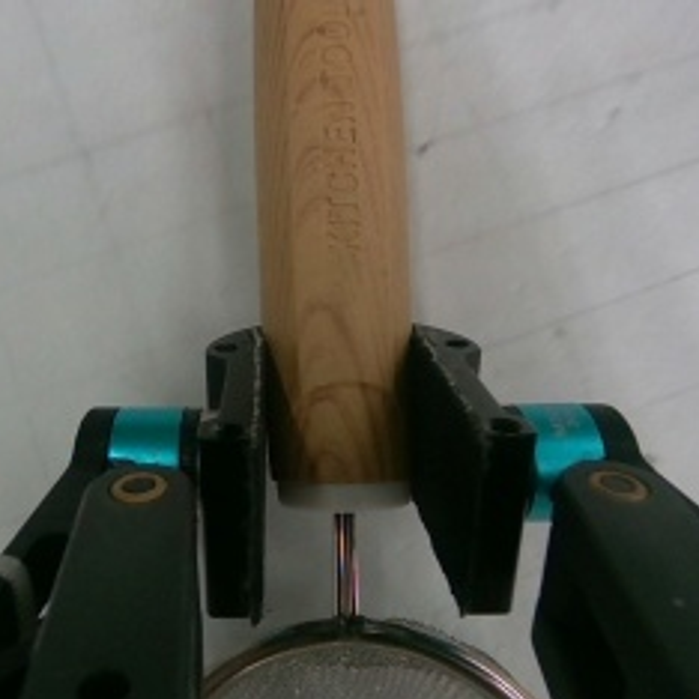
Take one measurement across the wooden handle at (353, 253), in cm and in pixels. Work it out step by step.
Physical span ≈ 2.1 cm
Endpoints: (262, 256), (408, 252)
Apparent span = sqrt((408 - 262)^2 + (256 - 252)^2) = 146 px
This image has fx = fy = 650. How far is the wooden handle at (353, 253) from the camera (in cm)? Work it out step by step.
Distance = focal length * physical span / apparent span = 650 * 2.1 / 146 = 9.3 cm
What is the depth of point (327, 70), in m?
0.090
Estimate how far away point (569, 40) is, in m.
0.125
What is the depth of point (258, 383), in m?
0.079
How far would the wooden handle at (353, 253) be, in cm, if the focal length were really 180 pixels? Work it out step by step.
Distance = focal length * physical span / apparent span = 180 * 2.1 / 146 = 2.6 cm
